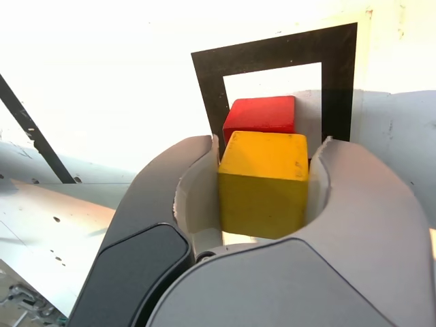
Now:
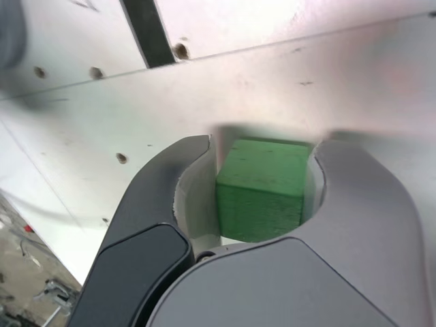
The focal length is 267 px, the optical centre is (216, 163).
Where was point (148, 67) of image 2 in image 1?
[60, 182]
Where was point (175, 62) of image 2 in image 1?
[73, 182]
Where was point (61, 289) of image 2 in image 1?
[27, 294]
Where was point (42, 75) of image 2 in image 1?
out of view
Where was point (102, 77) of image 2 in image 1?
[36, 182]
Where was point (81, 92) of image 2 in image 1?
[25, 187]
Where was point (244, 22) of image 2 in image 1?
[100, 173]
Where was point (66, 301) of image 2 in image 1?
[33, 305]
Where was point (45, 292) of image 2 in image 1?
[10, 298]
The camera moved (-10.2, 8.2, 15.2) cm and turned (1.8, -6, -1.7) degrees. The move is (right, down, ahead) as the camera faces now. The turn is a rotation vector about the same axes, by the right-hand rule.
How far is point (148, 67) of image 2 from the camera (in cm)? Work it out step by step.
Same point in image 1: (60, 182)
Lens distortion: small
Without the rotation = (60, 182) rotated by (-1.8, 6, 1.7) degrees = (95, 185)
Disparity in y = 185 - 67 = 118 px
Pixels from centre = 185 - 163 = 22 px
Depth = (focal length × move down - pixels from centre × move ahead) / disparity = (267 × 8.2 - 22 × 15.2) / 118 = (2189.4 - 334.4) / 118 = 1855 / 118 = 15.7 cm
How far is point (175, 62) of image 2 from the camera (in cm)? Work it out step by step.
Same point in image 1: (73, 182)
Lens distortion: small
Without the rotation = (73, 182) rotated by (-1.8, 6, 1.7) degrees = (106, 186)
Disparity in y = 186 - 62 = 124 px
Pixels from centre = 186 - 163 = 23 px
Depth = (focal length × move down - pixels from centre × move ahead) / disparity = (267 × 8.2 - 23 × 15.2) / 124 = (2189.4 - 349.6) / 124 = 1839.8 / 124 = 14.8 cm
